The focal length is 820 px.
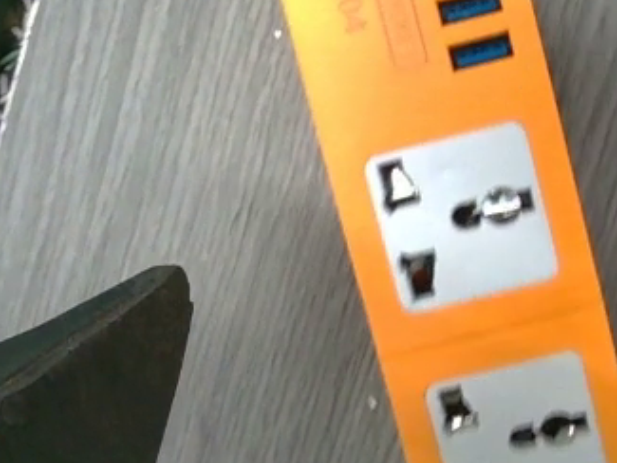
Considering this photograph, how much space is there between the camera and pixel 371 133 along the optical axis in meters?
0.165

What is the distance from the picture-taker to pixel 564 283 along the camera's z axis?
16.4cm

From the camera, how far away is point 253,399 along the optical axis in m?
0.212

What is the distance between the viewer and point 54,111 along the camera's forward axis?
20.8 centimetres

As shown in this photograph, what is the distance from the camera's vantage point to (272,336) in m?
0.208

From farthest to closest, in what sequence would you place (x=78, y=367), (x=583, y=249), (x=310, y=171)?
1. (x=310, y=171)
2. (x=583, y=249)
3. (x=78, y=367)

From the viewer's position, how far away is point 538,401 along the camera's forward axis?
0.554 ft

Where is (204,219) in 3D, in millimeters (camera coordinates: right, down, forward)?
(-24, -3, 206)

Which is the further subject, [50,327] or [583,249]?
[583,249]

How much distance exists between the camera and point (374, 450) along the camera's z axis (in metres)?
0.209

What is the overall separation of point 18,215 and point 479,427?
0.402 feet

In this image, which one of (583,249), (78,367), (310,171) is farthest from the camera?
(310,171)

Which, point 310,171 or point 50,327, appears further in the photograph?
point 310,171

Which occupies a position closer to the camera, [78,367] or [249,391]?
[78,367]

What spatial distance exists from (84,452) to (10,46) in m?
0.126

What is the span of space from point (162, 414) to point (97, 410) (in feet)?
0.089

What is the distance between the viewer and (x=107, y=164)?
208 millimetres

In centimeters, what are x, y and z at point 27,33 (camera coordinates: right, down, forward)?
(-6.6, -4.8, 20.6)

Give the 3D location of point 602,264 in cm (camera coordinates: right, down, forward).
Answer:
(7.2, 0.8, 19.2)

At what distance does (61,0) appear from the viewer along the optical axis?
0.203 meters

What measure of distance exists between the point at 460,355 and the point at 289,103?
73 millimetres

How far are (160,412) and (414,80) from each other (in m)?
0.078

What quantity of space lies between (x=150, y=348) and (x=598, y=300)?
0.289ft
